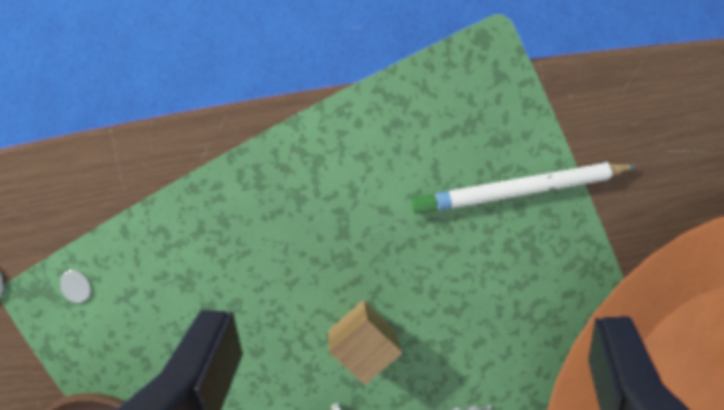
distance from the cube at pixel [364, 342] to the pen at pixel [516, 187] (millimetres)? Use a full sentence. In the real scene, the cube at pixel [364, 342] and the pen at pixel [516, 187] are separated by 115 millimeters, point to point.
What's the straight distance from the point at [487, 11] over to the plate at pixel [694, 344] (millimetres)? Use a full sentence. The real-world distance between the point at [487, 11] and the plate at pixel [694, 344] is approximately 921 millimeters.
The cube at pixel [364, 342] is less than 460 millimeters from camera, true? (yes/no) yes
Give the depth of the plate at pixel [694, 344] relative to the camera. (in millimetres) Use a full sentence. Seen from the camera, the plate at pixel [694, 344] lies at a depth of 372 millimeters.
How far does the coin at pixel [76, 285] lie from the point of view of this shot (millimetres)? Use a full sentence. The photo places the coin at pixel [76, 285] at a depth of 341 millimeters.
How far into the scene is the pen at pixel [516, 187], counting from the camera (millimetres)? Use a full sentence. The camera is separated from the pen at pixel [516, 187] by 335 millimeters.
From where the camera sits, does the point at [270, 248] lie nearer than the point at [487, 11]? (yes/no) yes
